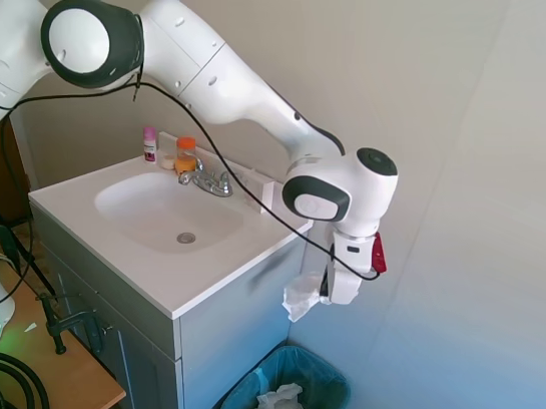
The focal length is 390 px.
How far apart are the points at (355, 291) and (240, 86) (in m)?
0.385
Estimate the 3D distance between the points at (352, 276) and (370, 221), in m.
0.097
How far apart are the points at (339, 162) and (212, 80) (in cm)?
23.0
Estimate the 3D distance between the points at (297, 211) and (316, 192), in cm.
4.7
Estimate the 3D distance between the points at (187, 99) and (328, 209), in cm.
26.8
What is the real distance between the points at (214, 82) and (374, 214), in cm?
32.0
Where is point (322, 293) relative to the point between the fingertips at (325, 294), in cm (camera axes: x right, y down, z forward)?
-1.0, -0.4, -1.5
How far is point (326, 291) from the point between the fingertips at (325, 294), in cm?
2.6
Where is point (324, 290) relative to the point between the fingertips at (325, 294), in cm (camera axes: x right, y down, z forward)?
-0.8, -1.2, -2.6
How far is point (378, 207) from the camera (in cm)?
61.7
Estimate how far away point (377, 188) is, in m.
0.595
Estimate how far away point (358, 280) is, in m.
0.664
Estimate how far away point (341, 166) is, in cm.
60.2
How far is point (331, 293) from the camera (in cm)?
68.8
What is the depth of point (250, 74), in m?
0.551
